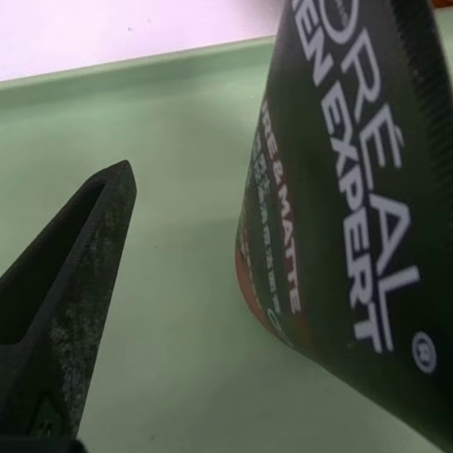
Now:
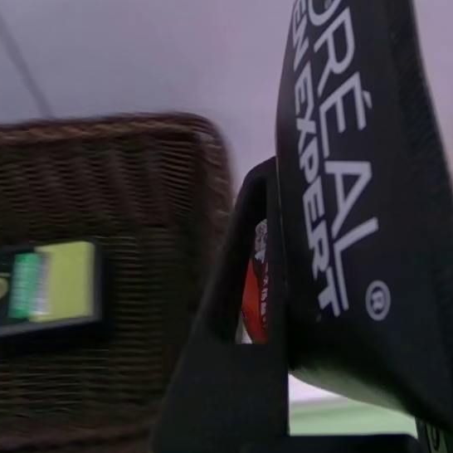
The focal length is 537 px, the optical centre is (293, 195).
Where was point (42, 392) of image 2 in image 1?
out of view
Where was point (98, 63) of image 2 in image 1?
out of view
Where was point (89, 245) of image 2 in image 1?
out of view
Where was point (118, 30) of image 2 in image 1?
out of view
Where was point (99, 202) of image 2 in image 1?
out of view
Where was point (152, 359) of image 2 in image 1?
out of view
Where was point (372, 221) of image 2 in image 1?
on the gripper
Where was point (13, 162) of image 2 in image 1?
out of view
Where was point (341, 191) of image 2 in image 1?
on the gripper
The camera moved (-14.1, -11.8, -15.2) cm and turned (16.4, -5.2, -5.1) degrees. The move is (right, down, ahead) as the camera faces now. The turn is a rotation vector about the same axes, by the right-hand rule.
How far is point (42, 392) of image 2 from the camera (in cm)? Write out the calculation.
Same point in image 1: out of view, so can't triangulate
Depth by eye ≈ 34.1 cm
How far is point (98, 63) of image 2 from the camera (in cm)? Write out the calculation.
Same point in image 1: out of view, so can't triangulate
Depth by eye ≈ 30.5 cm
